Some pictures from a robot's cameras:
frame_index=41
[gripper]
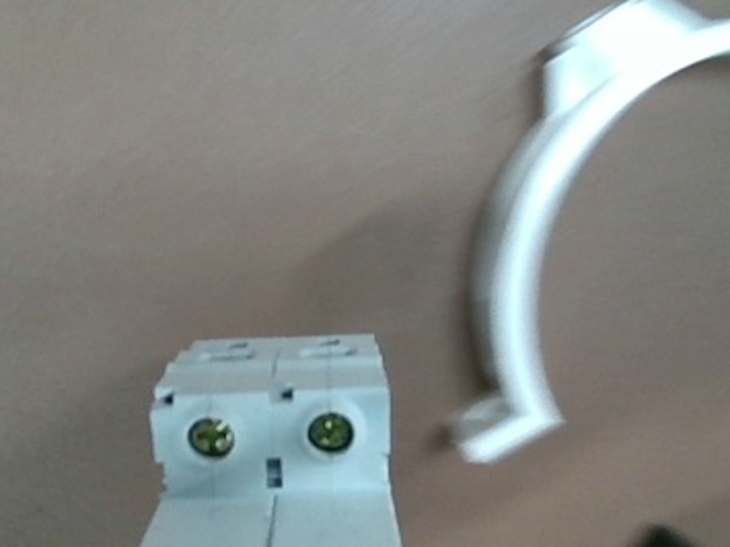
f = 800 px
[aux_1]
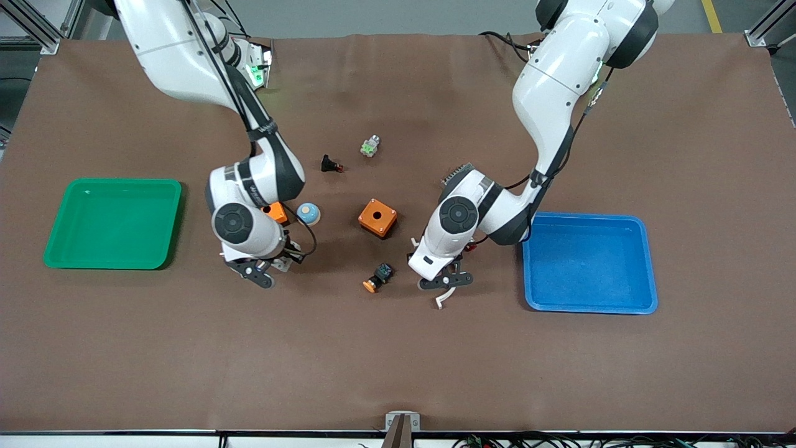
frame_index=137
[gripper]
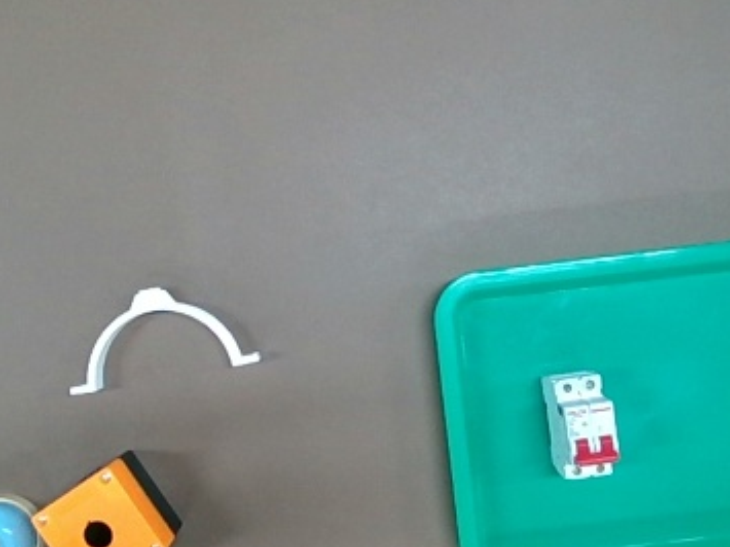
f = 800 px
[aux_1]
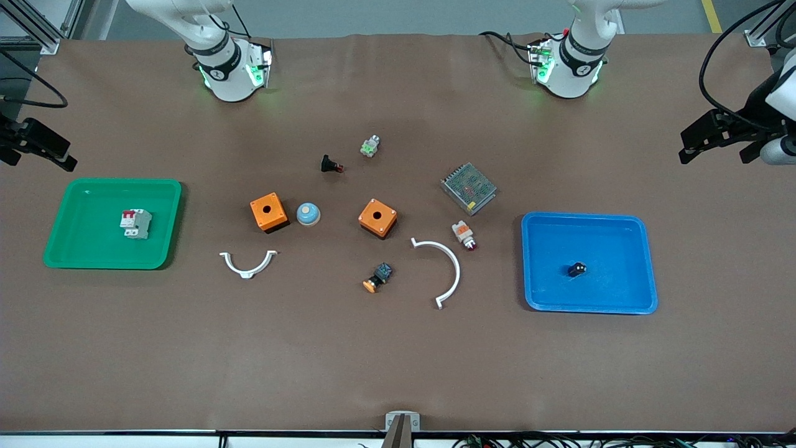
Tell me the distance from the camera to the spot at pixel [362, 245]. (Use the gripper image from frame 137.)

24.9 inches

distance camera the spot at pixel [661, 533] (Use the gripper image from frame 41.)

8.4 inches

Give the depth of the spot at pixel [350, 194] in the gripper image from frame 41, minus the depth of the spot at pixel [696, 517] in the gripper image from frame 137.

-17.6 inches

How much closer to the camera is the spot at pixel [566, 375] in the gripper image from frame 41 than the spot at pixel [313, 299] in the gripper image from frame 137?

16.9 inches

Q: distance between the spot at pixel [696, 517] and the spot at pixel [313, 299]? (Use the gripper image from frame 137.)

14.0 inches

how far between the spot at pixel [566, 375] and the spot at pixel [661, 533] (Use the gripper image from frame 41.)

2.1 inches

